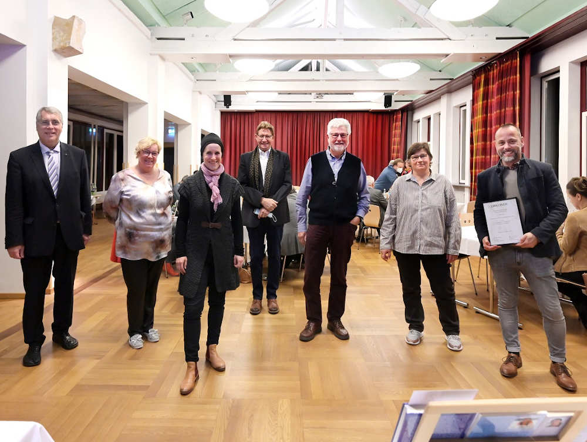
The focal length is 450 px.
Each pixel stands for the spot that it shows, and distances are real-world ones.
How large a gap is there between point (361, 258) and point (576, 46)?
12.8ft

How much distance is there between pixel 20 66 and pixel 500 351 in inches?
183

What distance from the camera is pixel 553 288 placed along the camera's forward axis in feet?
8.55

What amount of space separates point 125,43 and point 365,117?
8.39 meters

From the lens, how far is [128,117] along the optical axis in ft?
22.2

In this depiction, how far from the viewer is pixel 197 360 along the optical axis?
2592 millimetres

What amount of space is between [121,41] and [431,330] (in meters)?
5.01

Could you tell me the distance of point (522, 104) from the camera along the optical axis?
6.31m

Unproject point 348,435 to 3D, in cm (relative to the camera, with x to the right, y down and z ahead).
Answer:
(26, 100, 209)

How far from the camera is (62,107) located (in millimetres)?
4656

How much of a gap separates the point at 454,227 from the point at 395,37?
14.0ft

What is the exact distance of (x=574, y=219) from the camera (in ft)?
11.1

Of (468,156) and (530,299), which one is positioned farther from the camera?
(468,156)

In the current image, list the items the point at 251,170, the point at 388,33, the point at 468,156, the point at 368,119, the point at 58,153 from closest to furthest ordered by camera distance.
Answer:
the point at 58,153, the point at 251,170, the point at 388,33, the point at 468,156, the point at 368,119

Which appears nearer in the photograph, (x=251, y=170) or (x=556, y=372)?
(x=556, y=372)

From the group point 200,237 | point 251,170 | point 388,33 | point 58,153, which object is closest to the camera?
point 200,237

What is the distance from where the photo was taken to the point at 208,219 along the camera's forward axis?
2.51 meters

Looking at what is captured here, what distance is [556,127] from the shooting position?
6238 mm

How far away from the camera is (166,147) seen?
51.3ft

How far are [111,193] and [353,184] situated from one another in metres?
1.68

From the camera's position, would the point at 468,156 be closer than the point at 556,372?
No

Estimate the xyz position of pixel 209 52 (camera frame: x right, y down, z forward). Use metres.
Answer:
(-1.21, -2.42, 6.46)

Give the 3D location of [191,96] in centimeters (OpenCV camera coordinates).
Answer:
(-223, -271, 983)
